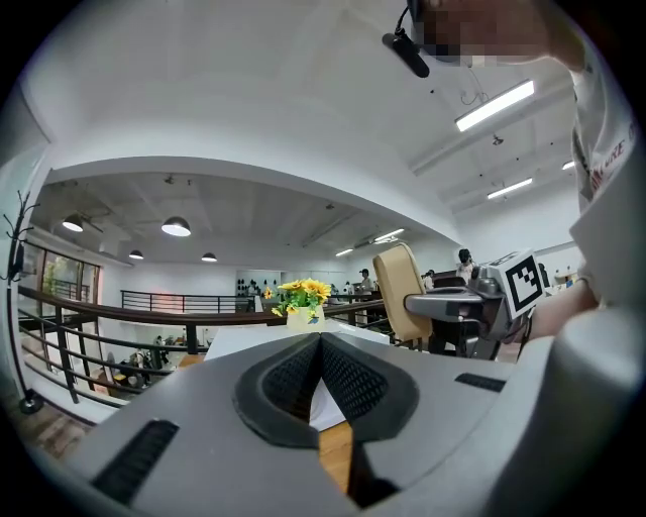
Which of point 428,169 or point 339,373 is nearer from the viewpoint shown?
point 339,373

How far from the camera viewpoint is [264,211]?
134.41 inches

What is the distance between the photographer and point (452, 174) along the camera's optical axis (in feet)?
7.361

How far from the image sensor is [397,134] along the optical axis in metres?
1.780

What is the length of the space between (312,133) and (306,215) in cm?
241.7

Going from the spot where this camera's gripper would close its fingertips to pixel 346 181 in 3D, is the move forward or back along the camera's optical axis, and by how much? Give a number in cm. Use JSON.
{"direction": "forward", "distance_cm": 124.6}

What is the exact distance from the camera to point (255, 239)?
4691 mm

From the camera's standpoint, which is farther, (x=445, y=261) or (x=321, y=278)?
(x=321, y=278)

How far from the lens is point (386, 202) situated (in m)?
1.607

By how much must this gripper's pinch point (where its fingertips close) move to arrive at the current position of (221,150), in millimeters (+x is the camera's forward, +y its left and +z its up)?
(725, 732, 828)

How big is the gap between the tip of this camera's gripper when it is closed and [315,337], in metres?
0.018

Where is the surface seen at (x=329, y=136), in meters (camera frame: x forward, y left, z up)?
(1.416, -0.073, 1.350)

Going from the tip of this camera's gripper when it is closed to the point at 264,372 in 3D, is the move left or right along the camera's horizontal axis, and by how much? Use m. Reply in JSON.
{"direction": "left", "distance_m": 0.034}

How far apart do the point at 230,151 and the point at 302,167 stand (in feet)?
1.854

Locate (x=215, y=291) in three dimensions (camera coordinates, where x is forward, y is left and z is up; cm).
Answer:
(418.8, 339.2, -102.4)

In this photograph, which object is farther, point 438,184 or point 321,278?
point 321,278

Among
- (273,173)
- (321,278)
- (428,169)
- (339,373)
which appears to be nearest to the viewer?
(339,373)

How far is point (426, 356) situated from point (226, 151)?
1.359 metres

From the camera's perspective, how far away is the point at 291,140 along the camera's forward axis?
45.33 inches

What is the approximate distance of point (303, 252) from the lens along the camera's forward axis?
208.00 inches

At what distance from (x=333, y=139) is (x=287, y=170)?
0.839 meters

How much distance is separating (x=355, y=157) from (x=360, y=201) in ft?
1.984

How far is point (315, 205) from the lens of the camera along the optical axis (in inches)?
130.72

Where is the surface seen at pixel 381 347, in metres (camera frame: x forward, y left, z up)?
(0.079, -0.034, -0.053)

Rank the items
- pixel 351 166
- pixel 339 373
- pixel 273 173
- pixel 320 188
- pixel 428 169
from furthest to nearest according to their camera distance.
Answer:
pixel 428 169 → pixel 351 166 → pixel 320 188 → pixel 273 173 → pixel 339 373

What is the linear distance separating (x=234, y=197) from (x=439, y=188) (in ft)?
14.413

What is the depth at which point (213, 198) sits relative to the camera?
2.701 metres
